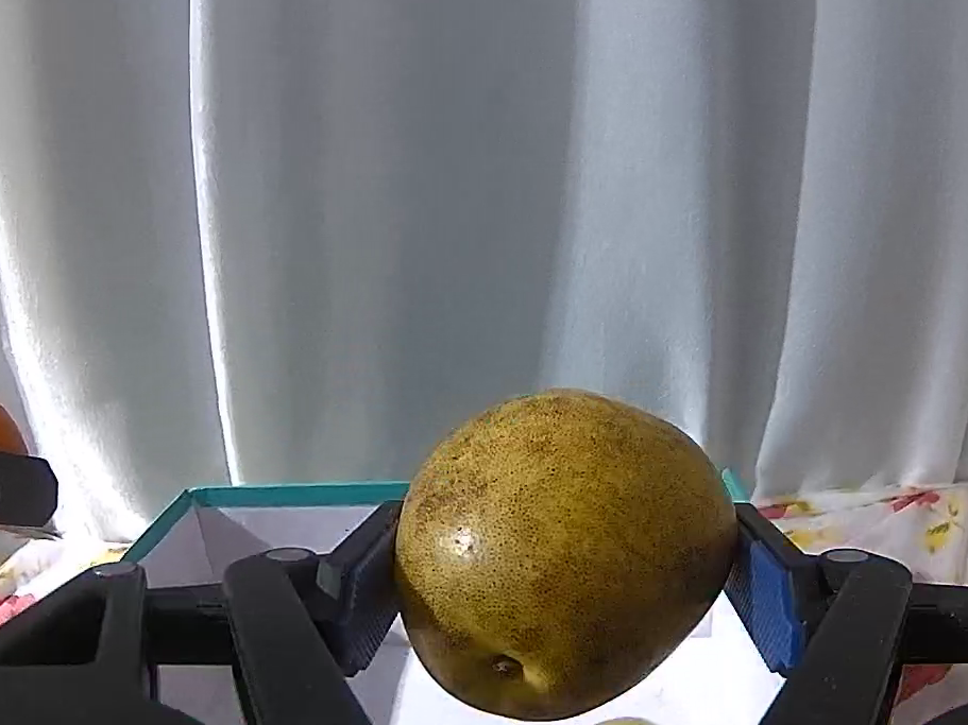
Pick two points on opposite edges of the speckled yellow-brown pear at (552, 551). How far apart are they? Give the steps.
Real size ≈ 5.2 cm
Endpoints: (421, 660), (690, 439)
Apparent size = √((690 - 421)² + (660 - 439)²) = 348 px
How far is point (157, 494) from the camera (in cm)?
48.0
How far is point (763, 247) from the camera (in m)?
0.446
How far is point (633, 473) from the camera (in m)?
0.108
